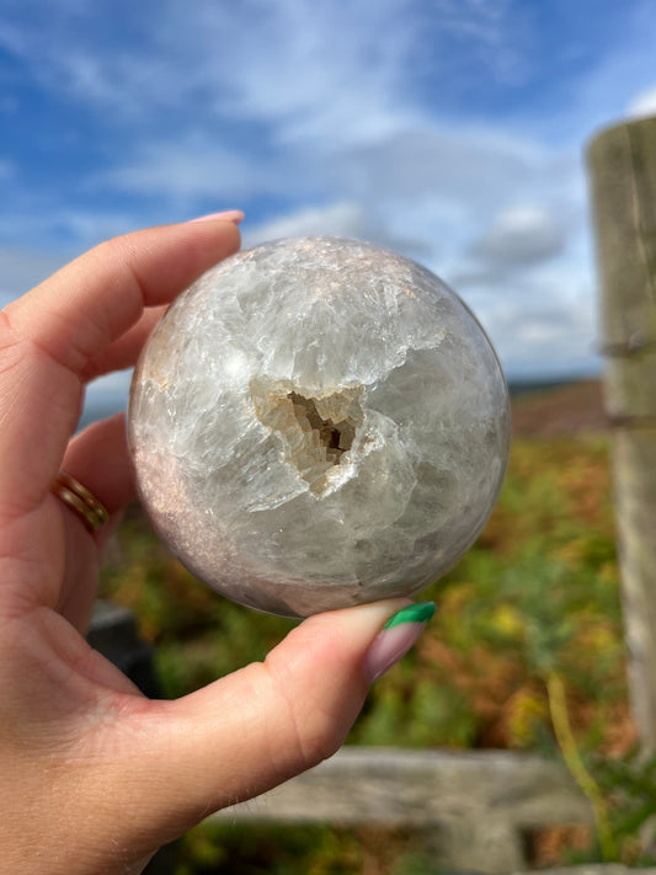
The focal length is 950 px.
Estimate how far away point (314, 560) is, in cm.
16.9
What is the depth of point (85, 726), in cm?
16.6
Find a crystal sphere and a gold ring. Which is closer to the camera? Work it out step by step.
Crystal sphere: at (320, 426), depth: about 17.1 cm
Gold ring: at (80, 501), depth: about 21.6 cm
Comparison: 17.1 < 21.6
Closer: crystal sphere
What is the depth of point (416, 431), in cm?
16.6
